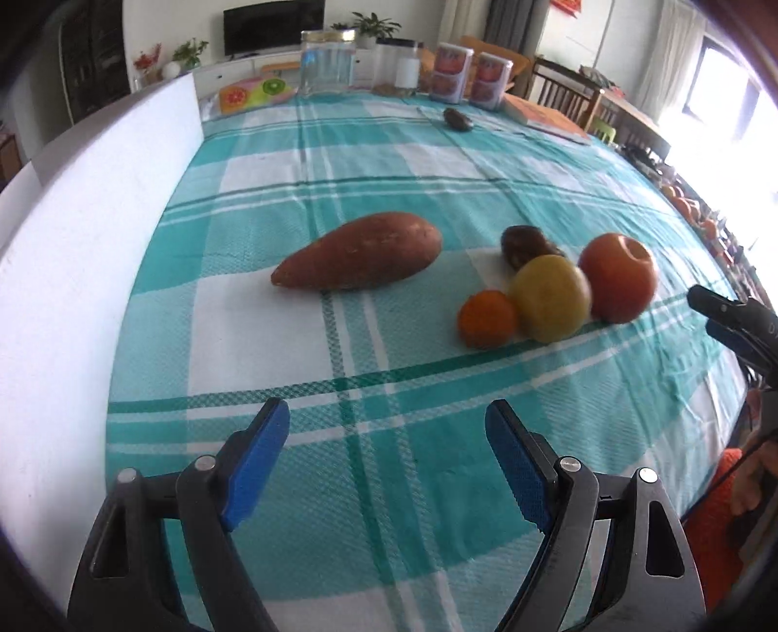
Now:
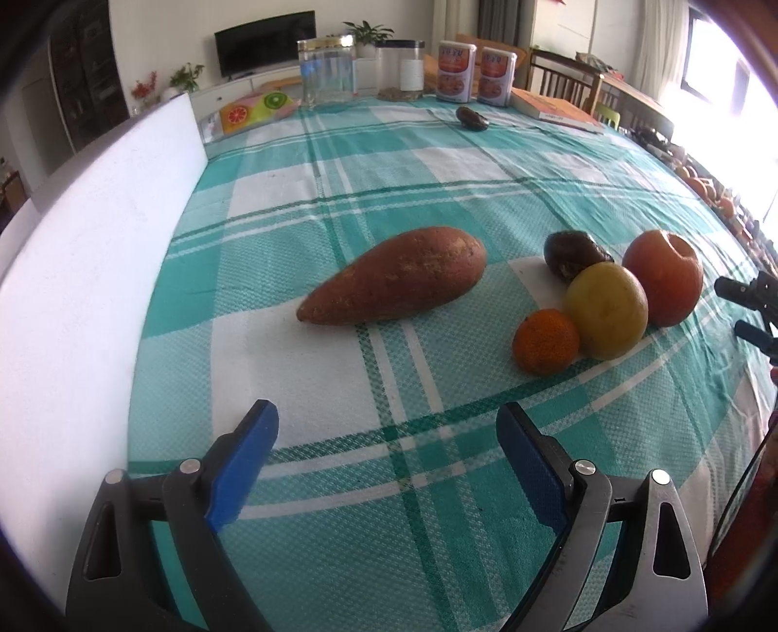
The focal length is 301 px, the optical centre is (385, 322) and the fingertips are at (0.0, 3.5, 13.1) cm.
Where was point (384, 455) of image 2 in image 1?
[334, 402]
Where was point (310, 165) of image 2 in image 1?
[298, 151]
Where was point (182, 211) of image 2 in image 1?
[177, 184]
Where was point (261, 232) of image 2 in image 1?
[247, 208]
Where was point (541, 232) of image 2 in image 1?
[503, 227]
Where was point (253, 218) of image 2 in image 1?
[241, 195]
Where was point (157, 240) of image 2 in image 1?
[152, 209]
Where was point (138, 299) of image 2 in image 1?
[131, 260]
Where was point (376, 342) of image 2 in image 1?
[337, 307]
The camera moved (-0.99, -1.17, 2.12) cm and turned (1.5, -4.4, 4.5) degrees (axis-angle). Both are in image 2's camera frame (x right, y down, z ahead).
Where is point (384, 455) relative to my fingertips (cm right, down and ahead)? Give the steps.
Match in image 1: (334, 402)
Lens distortion: too large to triangulate
Estimated depth ≈ 11.2 cm
Right of the camera ≈ 0.0 cm
Down from the camera ≈ 5.3 cm
Offset = (right, down, depth) − fingertips = (0.0, 5.3, 11.2) − (0.0, 3.5, 13.1) = (0.0, 1.8, -1.9) cm
Between the fingers? maybe
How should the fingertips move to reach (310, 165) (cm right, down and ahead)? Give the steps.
Match in image 1: (298, 151)
Lens distortion: too large to triangulate
Estimated depth ≈ 25.1 cm
Right of the camera ≈ -7.1 cm
Down from the camera ≈ -14.8 cm
Offset = (right, down, depth) − fingertips = (-7.1, -14.8, 25.1) − (0.0, 3.5, 13.1) = (-7.1, -18.3, 12.0) cm
Between the fingers? no
